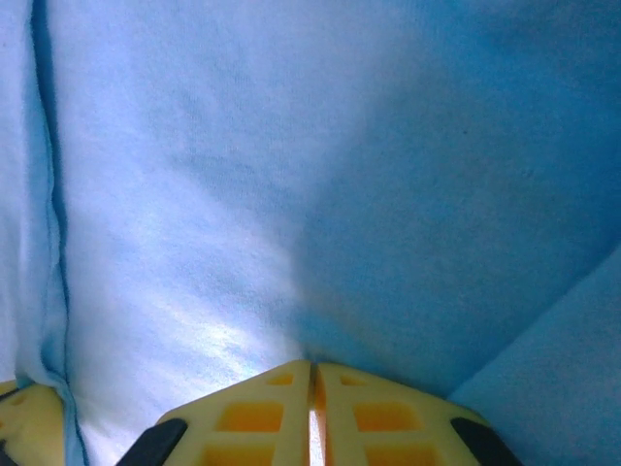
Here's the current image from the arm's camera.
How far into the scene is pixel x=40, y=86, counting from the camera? 4.7 in or so.
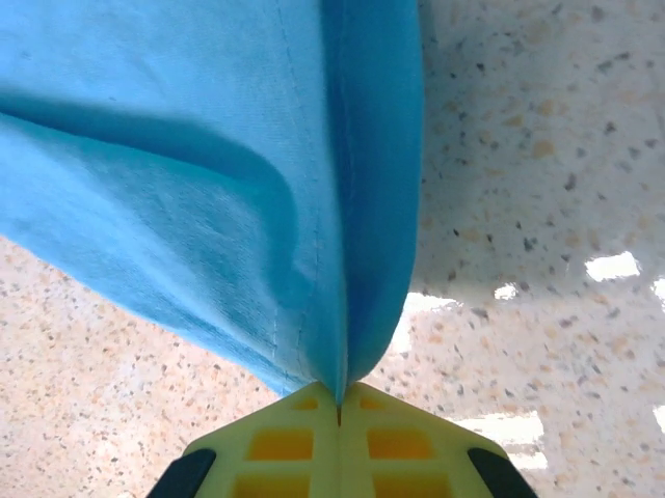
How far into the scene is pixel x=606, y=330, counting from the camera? 4.0 in or so.
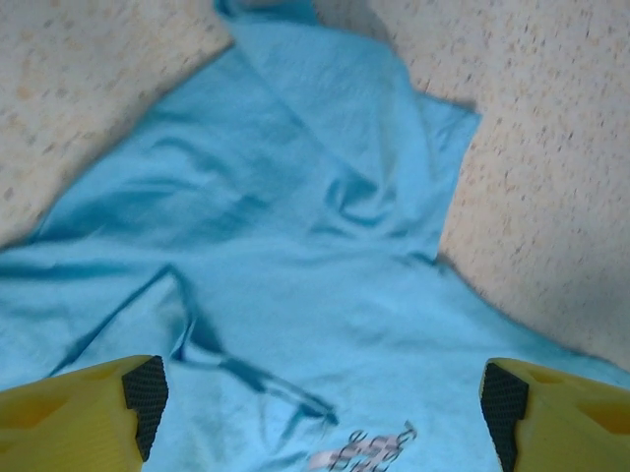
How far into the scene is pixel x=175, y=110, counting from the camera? 6.3 in or so.
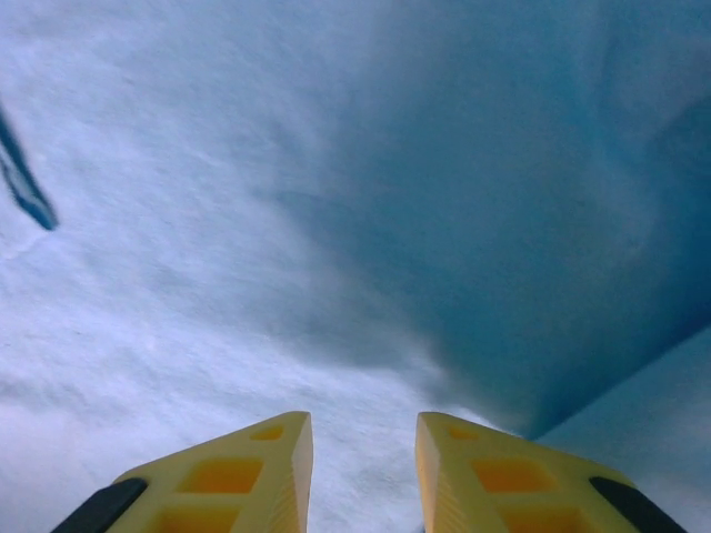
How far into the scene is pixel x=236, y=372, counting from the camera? 4.8 in or so.
